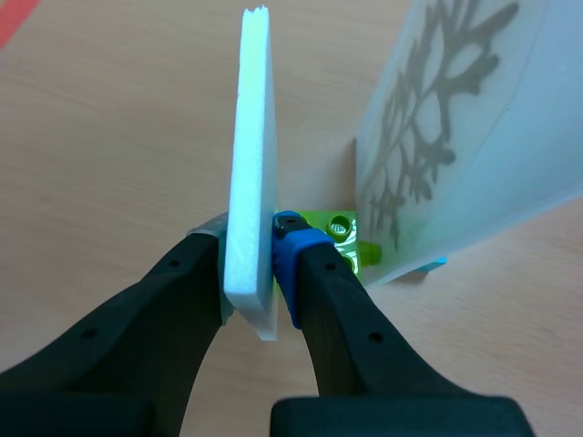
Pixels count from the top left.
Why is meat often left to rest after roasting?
So it keeps its juices
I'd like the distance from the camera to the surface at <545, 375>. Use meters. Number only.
0.173
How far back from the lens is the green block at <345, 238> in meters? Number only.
0.161
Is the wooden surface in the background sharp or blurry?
Somewhat blurry
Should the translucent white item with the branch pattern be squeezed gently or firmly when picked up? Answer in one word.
Gently
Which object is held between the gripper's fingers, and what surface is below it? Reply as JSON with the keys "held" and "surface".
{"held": "pale rectangular block", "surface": "light wooden tabletop"}
